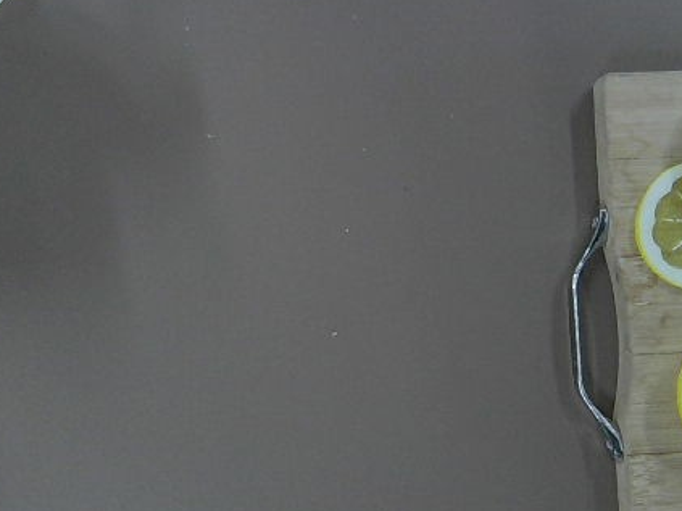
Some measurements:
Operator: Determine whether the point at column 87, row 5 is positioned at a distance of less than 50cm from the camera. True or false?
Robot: True.
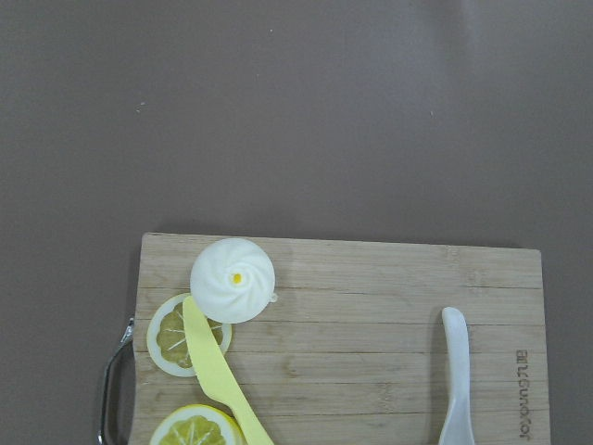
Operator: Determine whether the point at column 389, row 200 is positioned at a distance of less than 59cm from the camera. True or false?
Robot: True.
